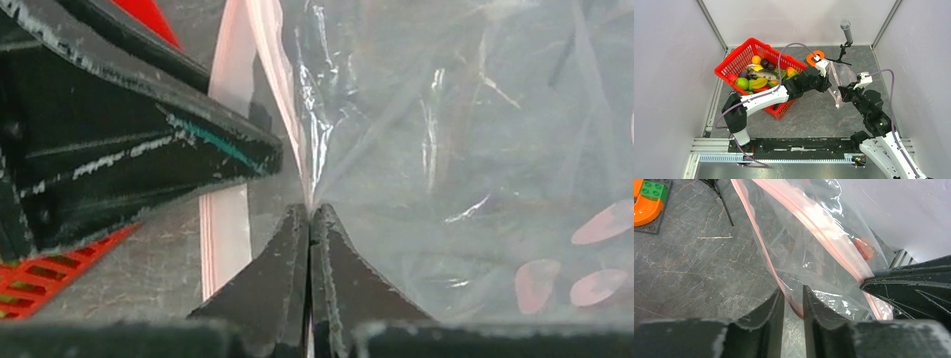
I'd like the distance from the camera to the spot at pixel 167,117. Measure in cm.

The depth is 17.4cm.

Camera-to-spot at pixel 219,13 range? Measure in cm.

Its depth is about 53.6cm.

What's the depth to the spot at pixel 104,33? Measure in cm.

Its depth is about 17.0cm.

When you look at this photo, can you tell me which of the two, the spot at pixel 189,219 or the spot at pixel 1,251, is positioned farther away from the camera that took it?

The spot at pixel 189,219 is farther.

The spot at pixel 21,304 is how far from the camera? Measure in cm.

About 43.2cm from the camera.

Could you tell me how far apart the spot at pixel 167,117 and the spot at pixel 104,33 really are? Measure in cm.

roughly 3.0cm

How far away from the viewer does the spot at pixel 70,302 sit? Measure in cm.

Somewhere near 45.4cm.

